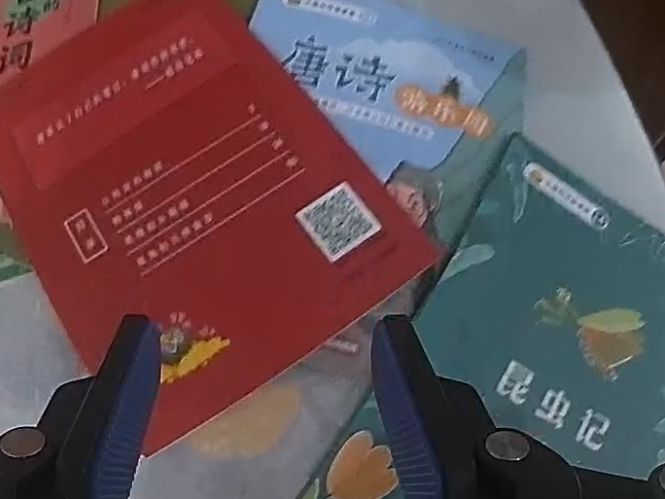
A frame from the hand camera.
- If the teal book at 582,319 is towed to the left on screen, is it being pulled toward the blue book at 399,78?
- yes
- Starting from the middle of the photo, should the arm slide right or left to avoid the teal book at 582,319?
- left
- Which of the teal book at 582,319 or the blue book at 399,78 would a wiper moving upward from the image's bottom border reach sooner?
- the teal book
